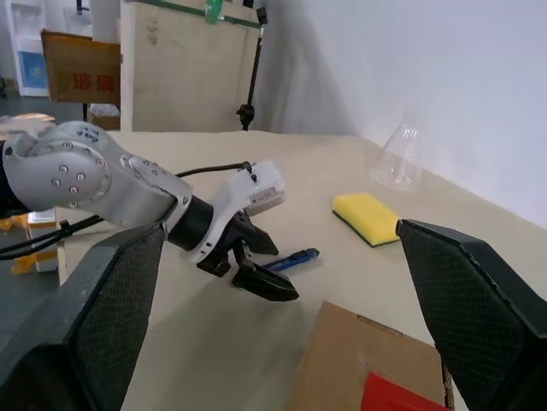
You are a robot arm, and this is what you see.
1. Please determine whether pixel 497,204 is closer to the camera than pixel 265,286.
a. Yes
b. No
b. No
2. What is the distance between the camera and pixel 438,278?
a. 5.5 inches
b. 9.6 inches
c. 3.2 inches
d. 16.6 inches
c. 3.2 inches
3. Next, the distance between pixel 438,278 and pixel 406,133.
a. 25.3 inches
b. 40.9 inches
a. 25.3 inches
